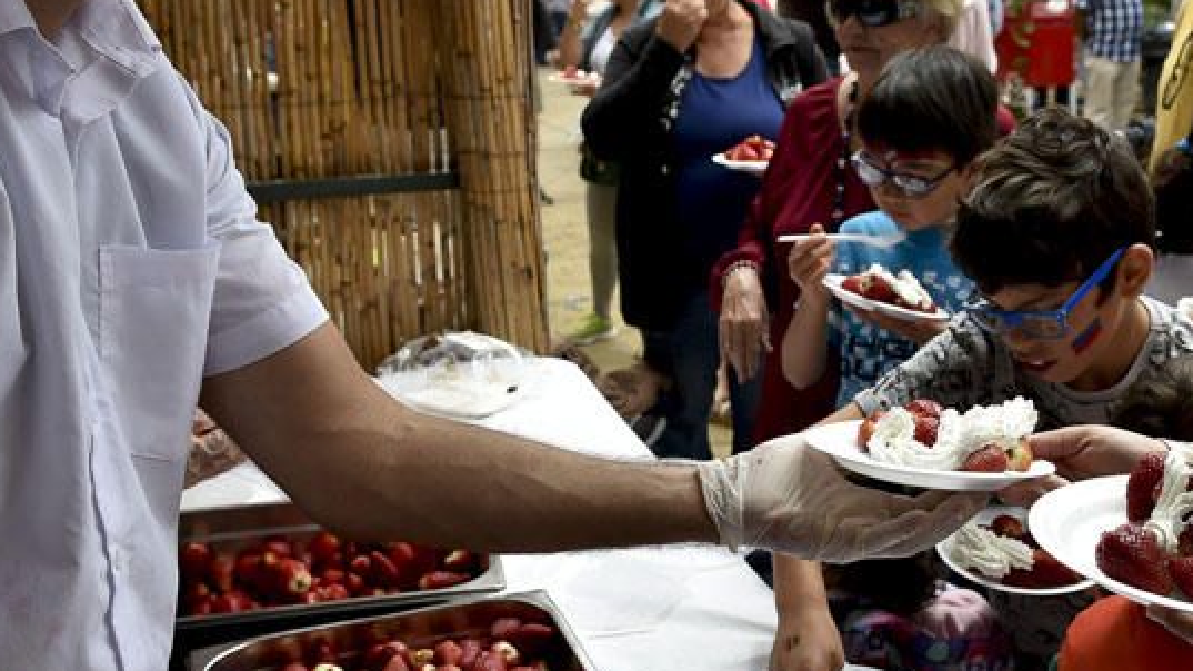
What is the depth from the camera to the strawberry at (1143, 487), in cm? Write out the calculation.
Edge pixels: (1153, 453), (1135, 523)
Real span parallel to the image plane ≈ 8.6 cm
Apparent span = √((1153 − 1135)² + (523 − 453)²) = 72 px
Focal length ≈ 1480 px
Depth = focal length × real span ÷ apparent span = 1480 × 8.6 ÷ 72 = 176.8 cm
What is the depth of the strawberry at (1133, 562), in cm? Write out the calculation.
Edge pixels: (1095, 555), (1170, 555)
Real span parallel to the image plane ≈ 8.1 cm
Apparent span = 1170 − 1095 = 75 px
Depth = focal length × real span ÷ apparent span = 1480 × 8.1 ÷ 75 = 159.8 cm
